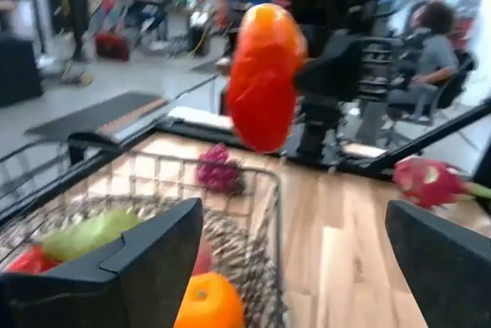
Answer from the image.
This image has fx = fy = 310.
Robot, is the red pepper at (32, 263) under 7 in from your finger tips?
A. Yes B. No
B.
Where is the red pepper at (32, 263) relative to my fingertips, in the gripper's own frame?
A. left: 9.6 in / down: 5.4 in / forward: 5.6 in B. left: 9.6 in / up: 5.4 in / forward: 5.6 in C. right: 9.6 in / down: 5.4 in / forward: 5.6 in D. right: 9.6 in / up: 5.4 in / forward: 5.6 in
A.
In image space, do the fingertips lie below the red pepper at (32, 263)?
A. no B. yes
A.
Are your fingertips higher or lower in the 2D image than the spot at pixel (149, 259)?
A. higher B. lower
A.
